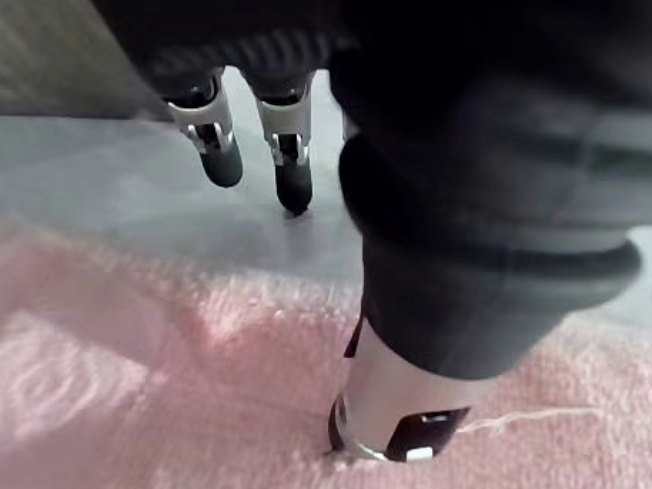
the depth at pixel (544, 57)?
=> about 40 mm
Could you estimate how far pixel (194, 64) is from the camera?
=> about 76 mm
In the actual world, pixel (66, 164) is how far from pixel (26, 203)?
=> about 16 mm
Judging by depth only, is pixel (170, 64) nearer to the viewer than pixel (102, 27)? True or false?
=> true
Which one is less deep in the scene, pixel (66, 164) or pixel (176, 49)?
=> pixel (176, 49)
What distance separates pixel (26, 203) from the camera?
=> about 131 mm
